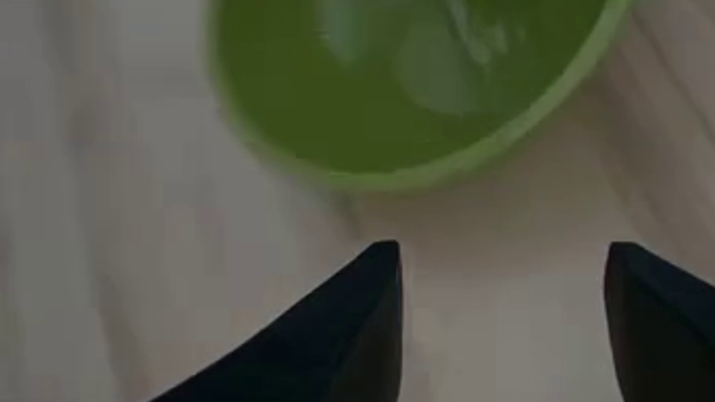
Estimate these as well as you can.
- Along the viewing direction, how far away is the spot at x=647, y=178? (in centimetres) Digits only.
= 29.3
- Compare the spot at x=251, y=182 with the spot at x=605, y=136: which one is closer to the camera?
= spot at x=605, y=136
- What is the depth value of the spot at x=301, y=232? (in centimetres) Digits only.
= 34.0
